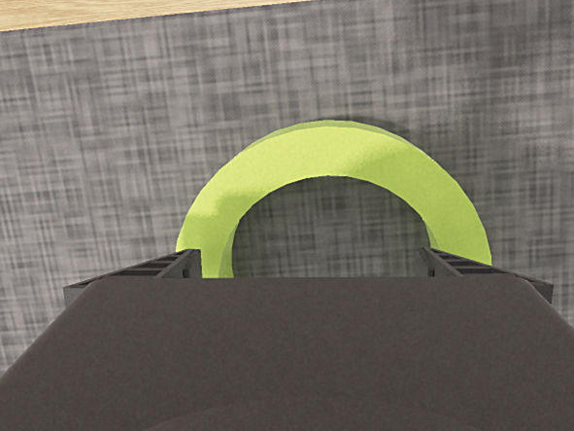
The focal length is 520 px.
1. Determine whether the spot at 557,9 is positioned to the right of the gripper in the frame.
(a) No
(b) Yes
(b) Yes
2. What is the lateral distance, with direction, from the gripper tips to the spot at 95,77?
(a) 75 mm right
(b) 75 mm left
(b) 75 mm left
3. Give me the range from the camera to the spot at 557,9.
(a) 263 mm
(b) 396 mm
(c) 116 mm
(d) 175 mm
(d) 175 mm
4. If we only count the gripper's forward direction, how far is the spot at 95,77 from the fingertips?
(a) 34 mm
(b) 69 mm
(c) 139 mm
(a) 34 mm
